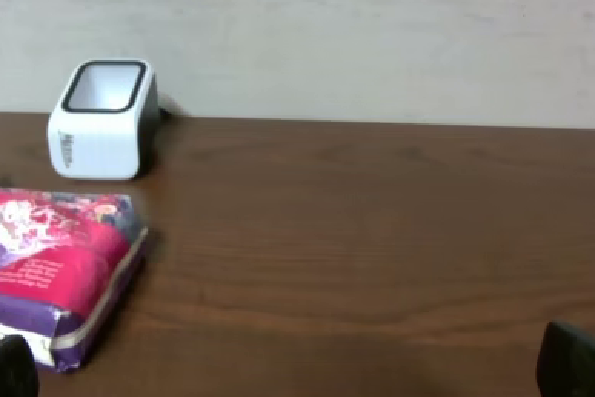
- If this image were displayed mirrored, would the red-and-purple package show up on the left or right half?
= right
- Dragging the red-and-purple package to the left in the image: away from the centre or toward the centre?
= away from the centre
